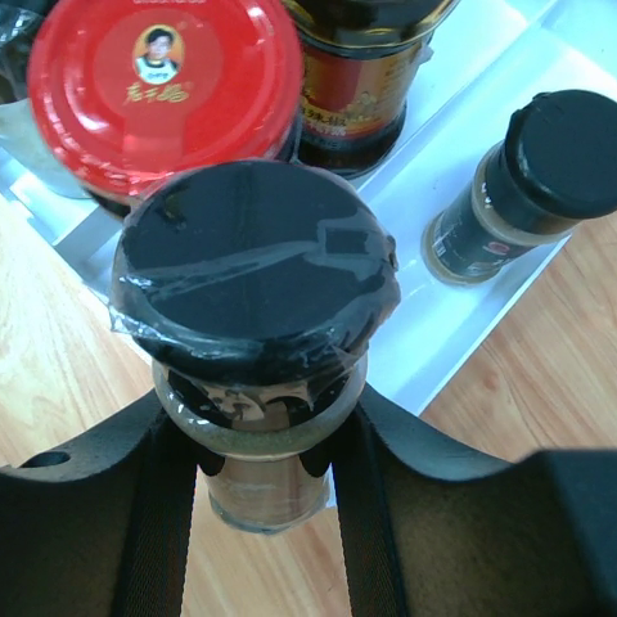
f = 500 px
viewer distance to the black-capped spice jar at [255, 275] (metres): 0.070
pixel of the red-lidded jar: [178, 90]
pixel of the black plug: black plug not visible
